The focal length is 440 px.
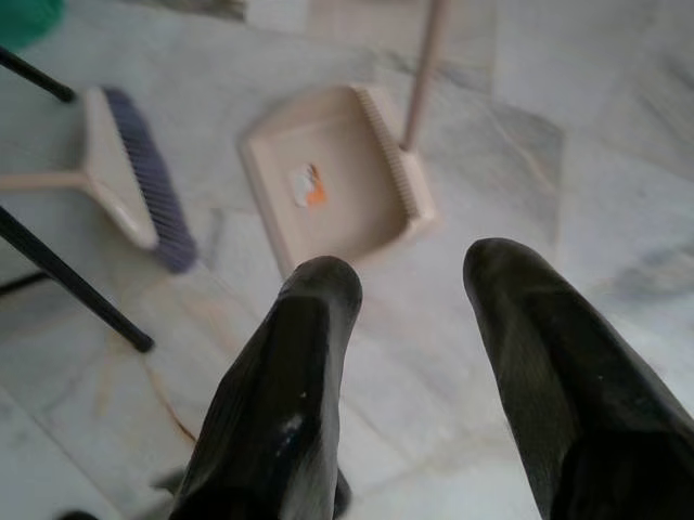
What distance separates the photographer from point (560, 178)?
705mm

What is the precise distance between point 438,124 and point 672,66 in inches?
19.71

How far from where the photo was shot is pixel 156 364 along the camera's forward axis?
634mm

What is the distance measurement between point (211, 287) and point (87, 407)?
0.798 feet

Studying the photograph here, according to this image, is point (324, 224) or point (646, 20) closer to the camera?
point (324, 224)

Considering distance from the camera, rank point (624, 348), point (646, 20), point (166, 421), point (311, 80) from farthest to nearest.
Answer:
point (646, 20), point (311, 80), point (166, 421), point (624, 348)

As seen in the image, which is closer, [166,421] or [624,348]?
[624,348]

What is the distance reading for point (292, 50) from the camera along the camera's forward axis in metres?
0.76

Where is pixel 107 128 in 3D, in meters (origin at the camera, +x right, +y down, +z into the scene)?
(-0.327, -0.177, 0.584)

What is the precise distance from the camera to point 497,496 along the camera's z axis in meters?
0.61

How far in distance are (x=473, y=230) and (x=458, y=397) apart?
0.824 ft

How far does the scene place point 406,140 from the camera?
567 millimetres

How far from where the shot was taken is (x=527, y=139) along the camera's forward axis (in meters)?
0.72

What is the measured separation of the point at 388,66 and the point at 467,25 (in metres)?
0.18

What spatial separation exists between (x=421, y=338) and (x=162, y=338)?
15.06 inches

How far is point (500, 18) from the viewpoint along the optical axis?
0.79m

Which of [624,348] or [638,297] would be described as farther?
[638,297]

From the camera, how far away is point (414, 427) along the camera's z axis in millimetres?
624

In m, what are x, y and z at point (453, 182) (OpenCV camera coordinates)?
(0.165, -0.120, 0.689)

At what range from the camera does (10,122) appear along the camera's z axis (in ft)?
2.47

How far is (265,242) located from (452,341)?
1.047ft

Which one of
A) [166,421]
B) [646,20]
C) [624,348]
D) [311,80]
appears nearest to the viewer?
[624,348]

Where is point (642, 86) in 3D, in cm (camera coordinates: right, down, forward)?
(54.0, -31.9, 79.9)
